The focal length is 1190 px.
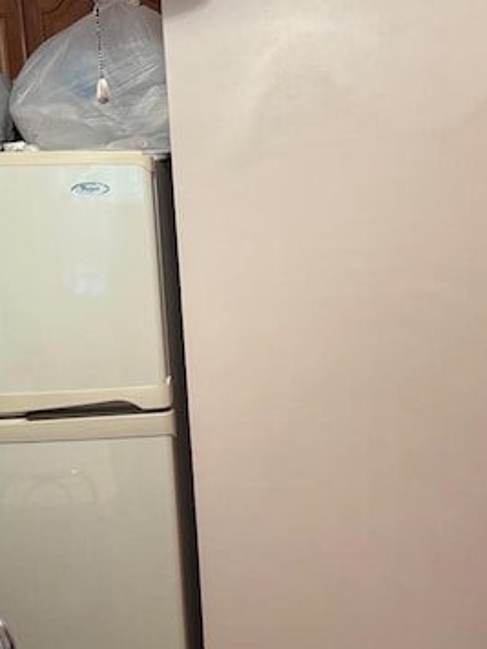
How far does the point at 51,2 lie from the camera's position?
3183 mm

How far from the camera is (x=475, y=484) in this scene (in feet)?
8.79

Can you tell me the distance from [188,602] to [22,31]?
5.02ft

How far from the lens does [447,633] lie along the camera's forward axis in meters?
2.72

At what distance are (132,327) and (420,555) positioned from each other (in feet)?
2.78

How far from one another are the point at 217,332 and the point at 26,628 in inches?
33.4

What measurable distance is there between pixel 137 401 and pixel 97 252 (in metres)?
0.35

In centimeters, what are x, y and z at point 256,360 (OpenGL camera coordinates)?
(3, -8, -274)

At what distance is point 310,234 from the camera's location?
106 inches

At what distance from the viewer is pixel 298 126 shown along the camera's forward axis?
267 cm

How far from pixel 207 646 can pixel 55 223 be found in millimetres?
1057

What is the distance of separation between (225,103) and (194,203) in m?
0.23

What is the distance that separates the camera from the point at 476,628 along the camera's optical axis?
271cm

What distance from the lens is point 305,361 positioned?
2.72 metres

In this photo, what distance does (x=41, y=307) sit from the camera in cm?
273

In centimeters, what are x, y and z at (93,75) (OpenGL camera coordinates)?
(-35, 57, -288)

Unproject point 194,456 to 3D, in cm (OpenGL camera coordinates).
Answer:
(-12, -31, -279)

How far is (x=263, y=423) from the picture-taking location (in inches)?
108
